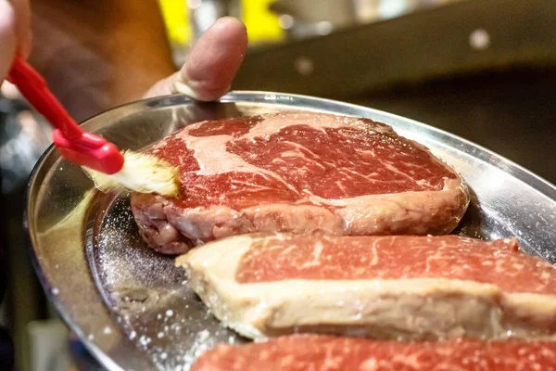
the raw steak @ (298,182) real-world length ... 6.8 in
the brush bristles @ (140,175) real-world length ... 1.8 in
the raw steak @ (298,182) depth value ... 17.5 in
